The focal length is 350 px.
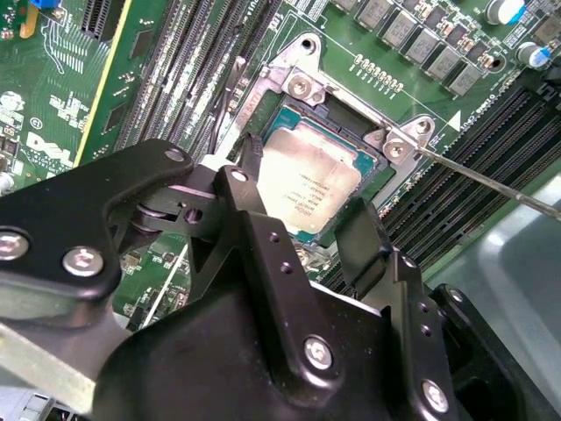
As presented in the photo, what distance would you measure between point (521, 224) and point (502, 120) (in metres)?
0.054

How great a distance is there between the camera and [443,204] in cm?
15.9

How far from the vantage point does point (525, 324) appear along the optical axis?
13.6 cm

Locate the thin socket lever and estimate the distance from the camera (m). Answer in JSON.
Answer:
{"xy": [490, 182], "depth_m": 0.107}

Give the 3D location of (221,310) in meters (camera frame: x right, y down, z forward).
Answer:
(-0.012, 0.021, 0.071)

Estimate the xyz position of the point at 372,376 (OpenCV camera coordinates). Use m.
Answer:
(0.020, 0.036, 0.074)

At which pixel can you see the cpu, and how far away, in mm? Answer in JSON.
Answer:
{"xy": [307, 185], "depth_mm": 151}

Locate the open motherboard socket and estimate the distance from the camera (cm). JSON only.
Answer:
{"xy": [303, 89], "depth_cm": 13.3}

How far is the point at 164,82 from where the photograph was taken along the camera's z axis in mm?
135

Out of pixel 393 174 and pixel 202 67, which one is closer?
pixel 202 67

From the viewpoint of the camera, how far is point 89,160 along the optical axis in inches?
5.15

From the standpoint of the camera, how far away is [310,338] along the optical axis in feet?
0.214

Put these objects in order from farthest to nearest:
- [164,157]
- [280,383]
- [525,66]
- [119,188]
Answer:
1. [525,66]
2. [164,157]
3. [119,188]
4. [280,383]

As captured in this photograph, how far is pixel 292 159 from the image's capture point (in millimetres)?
145

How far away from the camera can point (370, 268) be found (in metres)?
0.124

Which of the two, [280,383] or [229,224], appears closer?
[280,383]

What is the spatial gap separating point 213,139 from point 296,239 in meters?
0.062

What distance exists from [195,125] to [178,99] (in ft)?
0.041

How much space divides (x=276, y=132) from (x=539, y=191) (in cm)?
12.1

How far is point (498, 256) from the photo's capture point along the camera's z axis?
161 mm
